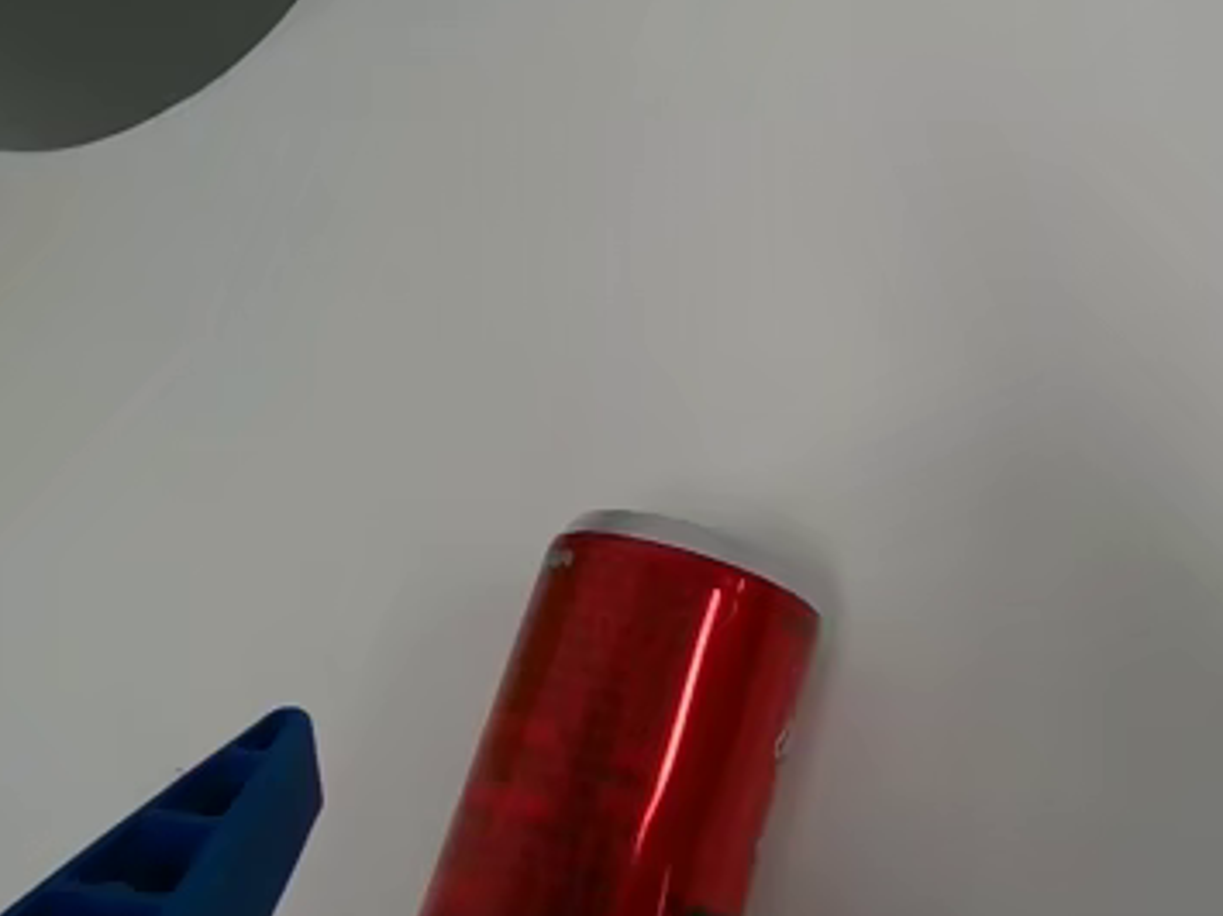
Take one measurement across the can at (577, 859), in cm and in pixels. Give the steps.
Actual span ≈ 5.0 cm
Endpoints: (453, 822), (747, 910)
Span in the image = √((747 - 453)² + (910 - 822)²) = 307 px
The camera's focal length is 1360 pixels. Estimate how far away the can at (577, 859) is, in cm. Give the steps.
Depth = focal length × actual span / span in the image = 1360 × 5.0 / 307 = 22.1 cm
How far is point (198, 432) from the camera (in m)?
0.336
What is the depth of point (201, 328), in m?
0.352
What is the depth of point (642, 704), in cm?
22.1
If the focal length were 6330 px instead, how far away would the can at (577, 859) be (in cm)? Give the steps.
Depth = focal length × actual span / span in the image = 6330 × 5.0 / 307 = 103.1 cm
